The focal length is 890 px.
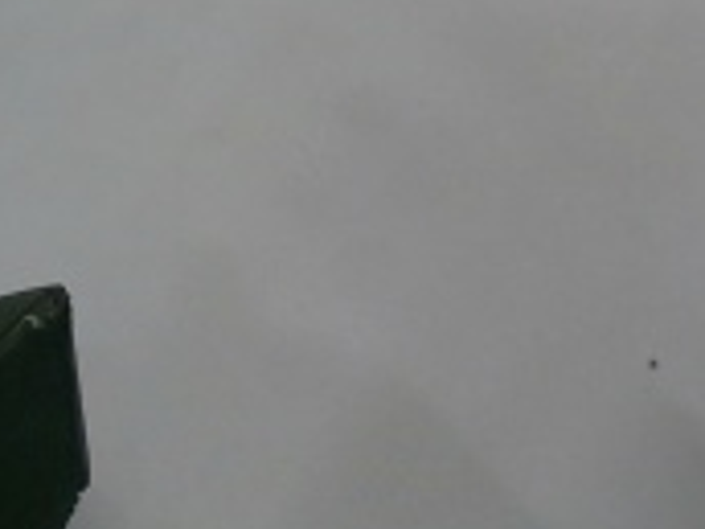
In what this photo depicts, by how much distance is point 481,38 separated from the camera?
0.16 m

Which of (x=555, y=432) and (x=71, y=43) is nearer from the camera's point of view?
(x=555, y=432)

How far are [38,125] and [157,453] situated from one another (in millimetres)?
66

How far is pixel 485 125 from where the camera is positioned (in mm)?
152

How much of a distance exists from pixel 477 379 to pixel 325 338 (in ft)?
0.08

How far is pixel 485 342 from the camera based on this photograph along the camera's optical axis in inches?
5.25

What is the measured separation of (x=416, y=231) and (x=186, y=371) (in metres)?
0.04

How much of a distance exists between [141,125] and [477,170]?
0.06 meters

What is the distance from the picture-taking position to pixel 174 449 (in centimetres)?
13.1

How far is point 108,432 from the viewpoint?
0.13 m

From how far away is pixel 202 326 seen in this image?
14.0 cm

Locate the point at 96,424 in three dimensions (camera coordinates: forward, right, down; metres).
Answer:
(0.134, -0.037, 0.023)

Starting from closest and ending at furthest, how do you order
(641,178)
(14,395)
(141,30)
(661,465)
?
(14,395)
(661,465)
(641,178)
(141,30)

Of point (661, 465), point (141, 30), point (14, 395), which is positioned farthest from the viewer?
point (141, 30)

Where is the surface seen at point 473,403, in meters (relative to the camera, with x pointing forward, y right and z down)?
(0.129, 0.018, 0.020)

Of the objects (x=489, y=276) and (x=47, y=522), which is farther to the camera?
(x=489, y=276)

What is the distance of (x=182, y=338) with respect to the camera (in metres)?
0.14

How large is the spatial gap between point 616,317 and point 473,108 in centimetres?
4.5

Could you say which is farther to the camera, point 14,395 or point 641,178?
point 641,178

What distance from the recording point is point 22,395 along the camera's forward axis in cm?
8.0

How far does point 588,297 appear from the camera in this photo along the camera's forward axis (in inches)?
5.31

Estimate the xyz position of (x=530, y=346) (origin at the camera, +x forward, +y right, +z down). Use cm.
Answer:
(13.2, 2.7, 1.2)

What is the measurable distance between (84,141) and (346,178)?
4.7cm
